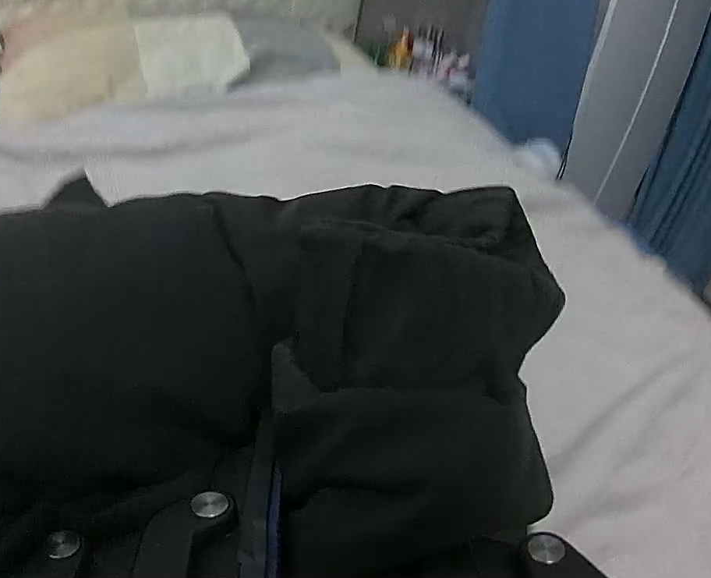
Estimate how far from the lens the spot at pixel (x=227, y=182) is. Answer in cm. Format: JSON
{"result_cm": 45.9}
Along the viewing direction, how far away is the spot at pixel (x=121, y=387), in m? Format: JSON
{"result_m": 0.082}
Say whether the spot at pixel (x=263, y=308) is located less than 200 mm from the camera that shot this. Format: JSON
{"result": true}
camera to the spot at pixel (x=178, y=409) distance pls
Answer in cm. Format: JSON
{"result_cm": 8.6}
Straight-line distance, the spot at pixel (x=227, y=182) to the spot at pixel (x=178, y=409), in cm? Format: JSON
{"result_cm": 40.7}
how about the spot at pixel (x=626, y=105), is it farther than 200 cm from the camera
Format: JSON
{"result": false}
